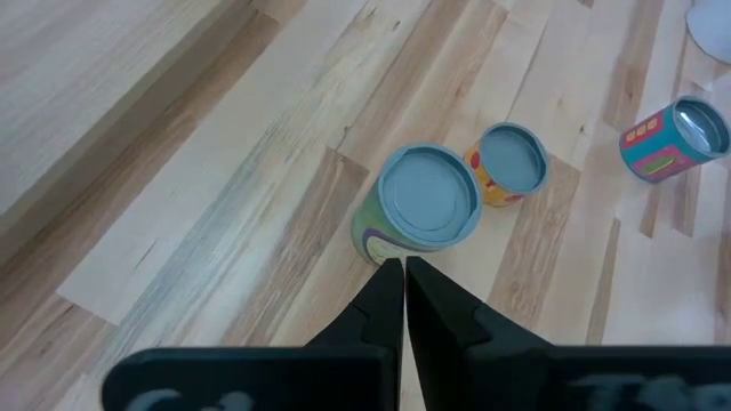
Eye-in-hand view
Operator: Suppose two copies of the orange can at pixel column 506, row 159 slid sideways at the same speed in opposite directions. Which way, right or left, is the one that exits the photo first going?
Robot: right
Operator: Suppose an object were set at the exact midpoint of the orange can at pixel column 506, row 159 and the tall can at pixel column 679, row 138. Would it show up right of the orange can at pixel column 506, row 159 in the image?
Robot: yes
